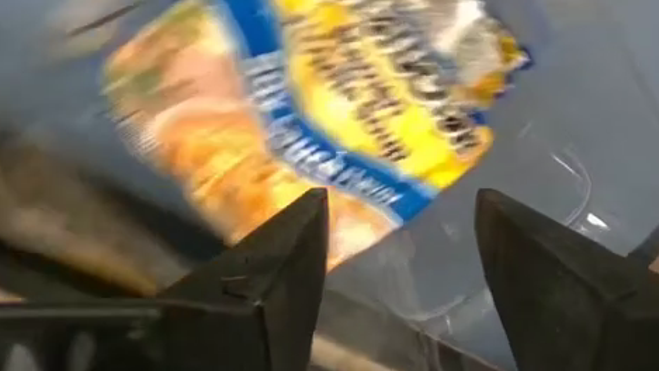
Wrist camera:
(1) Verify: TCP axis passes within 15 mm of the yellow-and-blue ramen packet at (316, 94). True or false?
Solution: False.
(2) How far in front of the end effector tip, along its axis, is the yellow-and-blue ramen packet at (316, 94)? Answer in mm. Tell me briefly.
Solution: The axial distance from the jaws to the yellow-and-blue ramen packet at (316, 94) is 55 mm.
